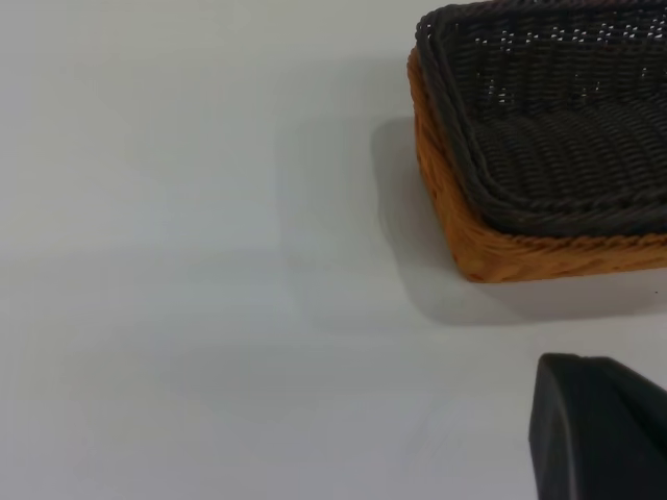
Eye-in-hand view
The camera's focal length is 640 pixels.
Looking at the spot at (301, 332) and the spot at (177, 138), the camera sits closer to the spot at (301, 332).
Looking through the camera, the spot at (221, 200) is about 20.7 inches away.
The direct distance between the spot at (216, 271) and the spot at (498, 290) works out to 8.7 inches.
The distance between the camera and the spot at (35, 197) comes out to 19.3 inches.
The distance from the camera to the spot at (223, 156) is 21.6 inches.
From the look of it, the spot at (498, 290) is 20.0 inches from the camera.
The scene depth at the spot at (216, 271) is 19.3 inches.
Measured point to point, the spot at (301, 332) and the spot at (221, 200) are 5.3 inches apart.
